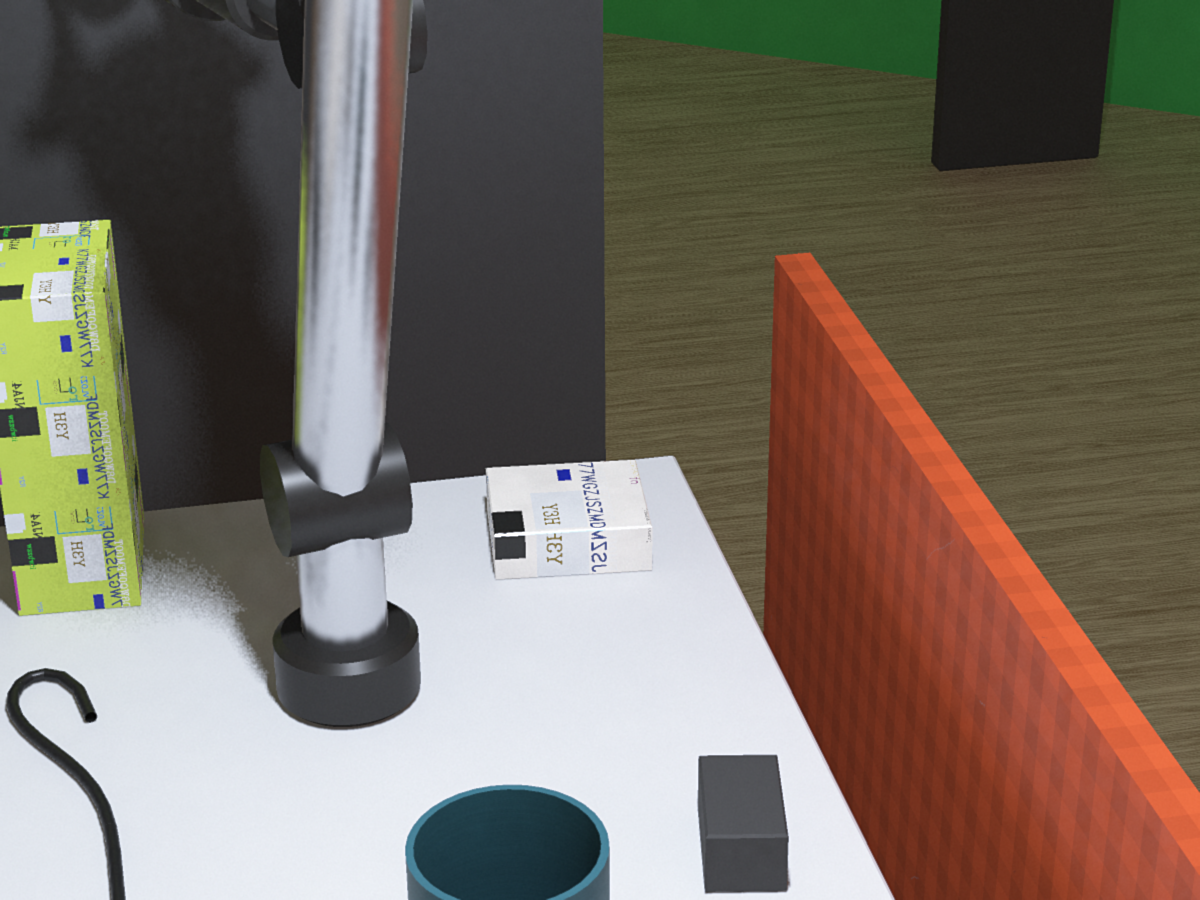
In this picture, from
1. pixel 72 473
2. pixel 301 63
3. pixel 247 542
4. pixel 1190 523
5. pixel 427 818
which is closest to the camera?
pixel 427 818

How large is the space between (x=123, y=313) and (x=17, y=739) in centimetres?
44.7

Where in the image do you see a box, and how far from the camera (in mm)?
(67, 422), 1121 mm

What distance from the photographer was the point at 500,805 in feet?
2.86

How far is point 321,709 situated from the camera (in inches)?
42.25

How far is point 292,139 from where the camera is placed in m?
1.43

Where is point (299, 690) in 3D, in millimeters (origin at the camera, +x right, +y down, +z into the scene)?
(-138, 110, 1074)

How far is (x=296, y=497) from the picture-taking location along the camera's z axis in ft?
3.36

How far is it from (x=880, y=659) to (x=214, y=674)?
1.069ft

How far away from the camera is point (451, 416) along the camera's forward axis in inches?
60.79

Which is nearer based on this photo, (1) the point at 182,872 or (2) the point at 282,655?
(1) the point at 182,872

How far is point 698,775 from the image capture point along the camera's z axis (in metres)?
1.01

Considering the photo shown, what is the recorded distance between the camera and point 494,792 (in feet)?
2.85

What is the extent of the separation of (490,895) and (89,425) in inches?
14.09

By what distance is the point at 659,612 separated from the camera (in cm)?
116.7

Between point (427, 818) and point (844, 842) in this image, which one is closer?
point (427, 818)

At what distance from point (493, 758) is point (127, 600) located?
229 mm

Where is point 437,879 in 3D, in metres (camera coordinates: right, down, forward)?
(-0.061, 0.160, 0.872)
